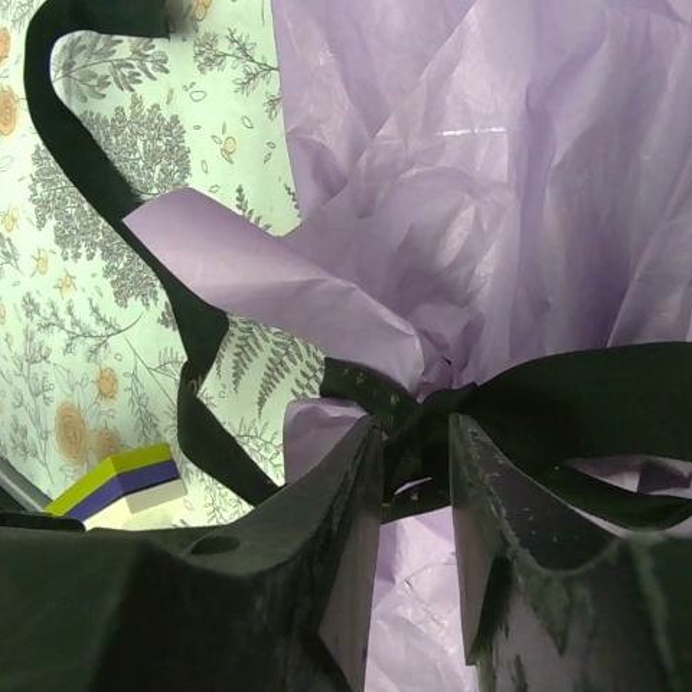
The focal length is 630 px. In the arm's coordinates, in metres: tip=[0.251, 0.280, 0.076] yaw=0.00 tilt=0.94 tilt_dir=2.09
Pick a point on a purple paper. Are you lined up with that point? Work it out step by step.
Purple paper: pixel (617, 172)
Where the gripper would land if lowered vertically: (435, 422)
Error right in the image ≈ 0.039 m
Error up in the image ≈ 0.061 m
Image right, in the arm's axes = (cos(yaw), sin(yaw)) = (cos(0.00), sin(0.00)) = (1.000, 0.000)
Image up, in the arm's axes = (-sin(yaw), cos(yaw)) = (0.000, 1.000)
Move = error right · image right + error up · image up = 0.039 · (1.000, 0.000) + 0.061 · (0.000, 1.000) = (0.039, 0.061) m
Goal = tip + move = (0.251, 0.280) + (0.039, 0.061) = (0.290, 0.341) m
Distance to move = √(0.039² + 0.061²) = 0.072 m
Lined up (within 0.02 m)? 0.072 ≥ 0.02, so no
